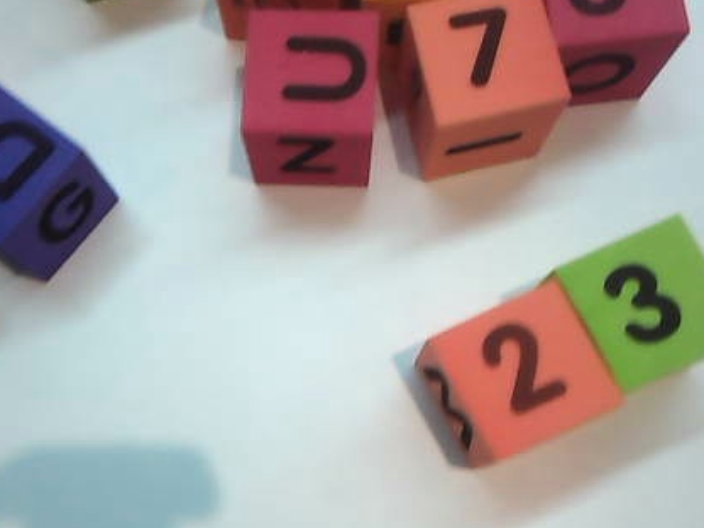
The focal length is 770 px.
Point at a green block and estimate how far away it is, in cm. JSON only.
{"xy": [657, 312], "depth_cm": 26.5}
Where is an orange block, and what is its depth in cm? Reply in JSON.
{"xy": [518, 374], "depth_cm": 26.4}
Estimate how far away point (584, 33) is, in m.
0.283
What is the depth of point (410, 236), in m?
0.327
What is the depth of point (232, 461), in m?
0.316
